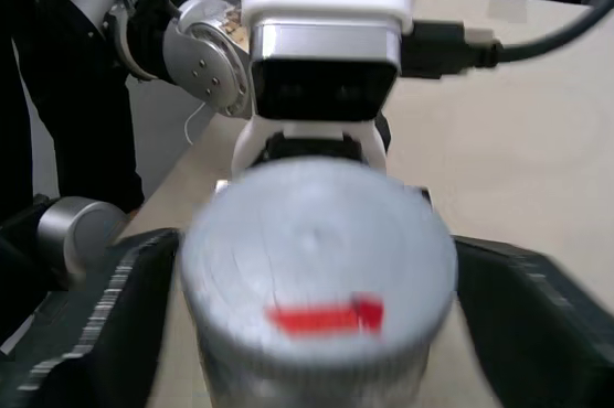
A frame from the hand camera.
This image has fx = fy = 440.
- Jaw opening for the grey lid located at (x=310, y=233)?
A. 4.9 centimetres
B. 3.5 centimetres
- A.
